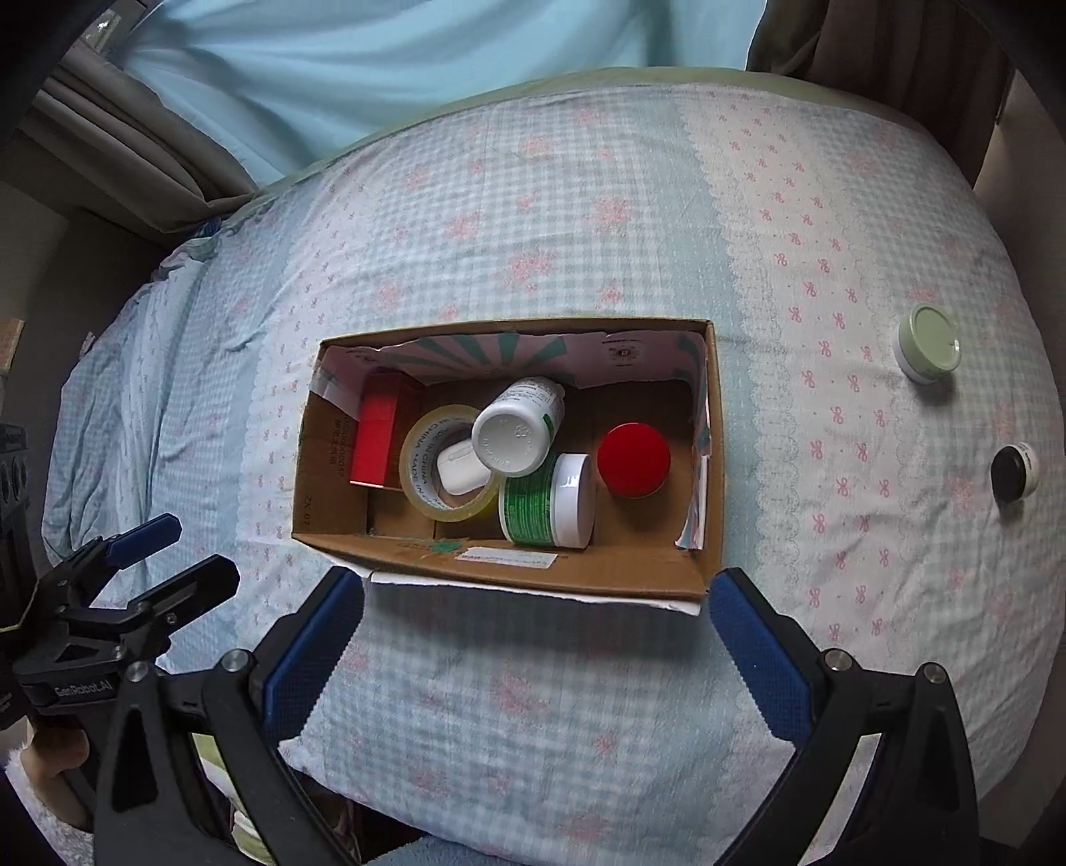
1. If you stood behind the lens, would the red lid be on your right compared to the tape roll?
Yes
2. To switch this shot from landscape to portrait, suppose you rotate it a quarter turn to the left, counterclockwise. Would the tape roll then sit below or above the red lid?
Below
